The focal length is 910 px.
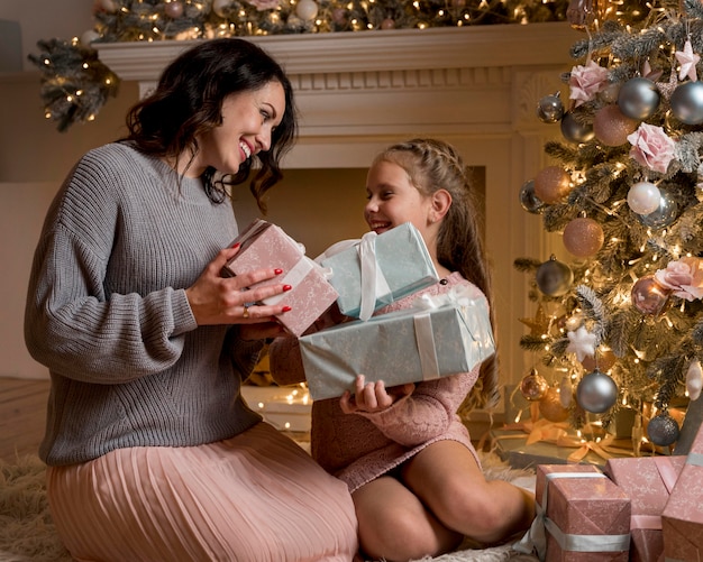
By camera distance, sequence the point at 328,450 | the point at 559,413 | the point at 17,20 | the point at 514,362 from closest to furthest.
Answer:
the point at 328,450
the point at 559,413
the point at 514,362
the point at 17,20

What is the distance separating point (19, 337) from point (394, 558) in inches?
99.5

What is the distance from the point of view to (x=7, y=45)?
3.77 m

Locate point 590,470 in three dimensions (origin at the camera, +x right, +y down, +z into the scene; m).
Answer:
(0.44, 0.35, 1.66)

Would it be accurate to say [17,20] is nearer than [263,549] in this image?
No

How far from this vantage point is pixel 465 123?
2.95 meters

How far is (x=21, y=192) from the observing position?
3.67m

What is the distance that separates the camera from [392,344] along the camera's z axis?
154 cm

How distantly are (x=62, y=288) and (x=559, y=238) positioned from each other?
5.93 ft

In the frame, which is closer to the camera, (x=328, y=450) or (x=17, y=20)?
(x=328, y=450)

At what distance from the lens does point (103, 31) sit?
315 cm

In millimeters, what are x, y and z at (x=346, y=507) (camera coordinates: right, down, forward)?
(-9, 417, 1669)

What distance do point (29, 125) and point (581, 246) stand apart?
2.58 metres

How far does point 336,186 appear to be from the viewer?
3.65 metres

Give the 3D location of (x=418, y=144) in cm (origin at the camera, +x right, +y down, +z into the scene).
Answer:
(15, -30, 197)

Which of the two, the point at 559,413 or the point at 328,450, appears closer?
the point at 328,450

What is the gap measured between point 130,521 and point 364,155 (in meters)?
1.84

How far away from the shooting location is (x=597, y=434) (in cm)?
263

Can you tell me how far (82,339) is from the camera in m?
1.47

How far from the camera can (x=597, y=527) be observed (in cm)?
152

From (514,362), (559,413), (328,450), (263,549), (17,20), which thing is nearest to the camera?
(263,549)

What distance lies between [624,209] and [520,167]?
0.75 metres

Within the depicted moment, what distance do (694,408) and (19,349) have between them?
8.92 feet
